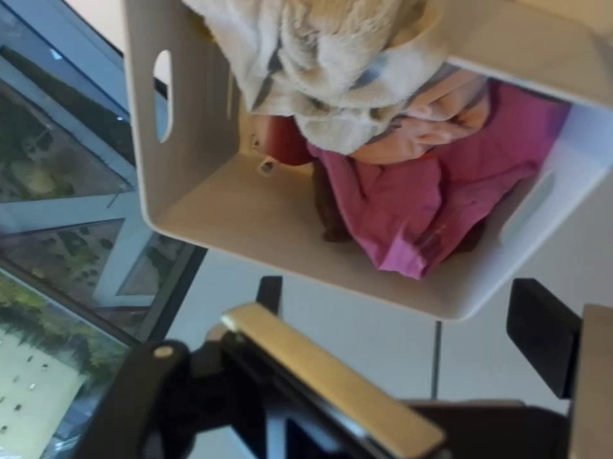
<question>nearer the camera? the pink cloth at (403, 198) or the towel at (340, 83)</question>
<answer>towel</answer>
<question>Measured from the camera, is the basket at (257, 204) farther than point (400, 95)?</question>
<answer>Yes</answer>
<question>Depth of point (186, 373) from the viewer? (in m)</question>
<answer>0.100</answer>
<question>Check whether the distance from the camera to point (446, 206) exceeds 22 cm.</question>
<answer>Yes</answer>
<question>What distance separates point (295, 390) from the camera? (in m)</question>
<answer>0.089</answer>
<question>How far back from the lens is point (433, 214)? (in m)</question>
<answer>0.459</answer>
